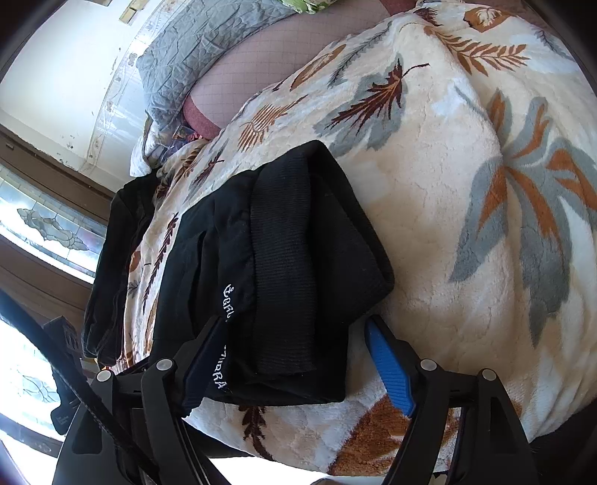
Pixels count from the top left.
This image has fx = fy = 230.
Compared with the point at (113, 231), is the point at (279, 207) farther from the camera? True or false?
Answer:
False
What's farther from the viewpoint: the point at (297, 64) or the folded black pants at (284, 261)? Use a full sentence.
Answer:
Looking at the point at (297, 64) and the folded black pants at (284, 261), the one further back is the point at (297, 64).
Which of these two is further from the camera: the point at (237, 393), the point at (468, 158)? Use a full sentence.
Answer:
For the point at (237, 393) versus the point at (468, 158), the deeper object is the point at (237, 393).
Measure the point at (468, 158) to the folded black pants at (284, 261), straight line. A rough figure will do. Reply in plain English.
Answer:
Straight-line distance, the point at (468, 158) to the folded black pants at (284, 261): 12 cm.
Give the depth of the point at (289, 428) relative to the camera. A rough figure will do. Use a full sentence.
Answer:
By my estimate, the point at (289, 428) is 12 cm from the camera.
